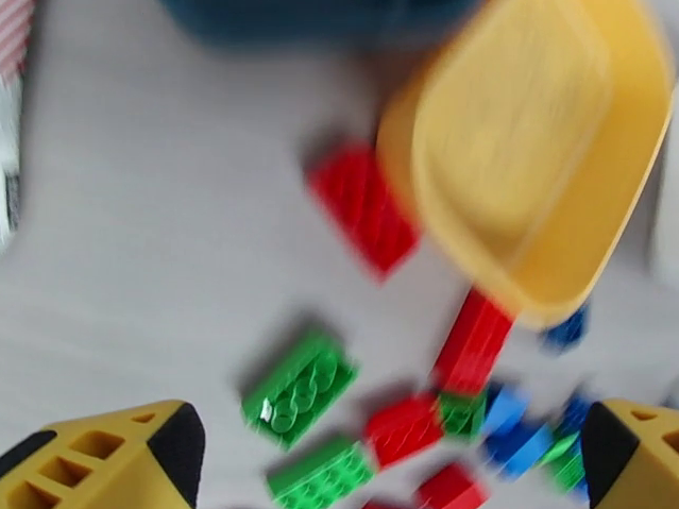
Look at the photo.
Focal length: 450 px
Prompt: If the green brick located at (463, 413) were mistakenly moved to exactly where the green lego located at (283, 407) is, would it shift to the right or left?
Response: Left

Prompt: Name the side of the green lego located at (283, 407) where the green brick located at (463, 413) isn't, left or right.
Response: Left

Prompt: If a hook dragged the yellow tray located at (519, 145) horizontally until it lined up with the picture's centre, would it move left or right?
Response: Left

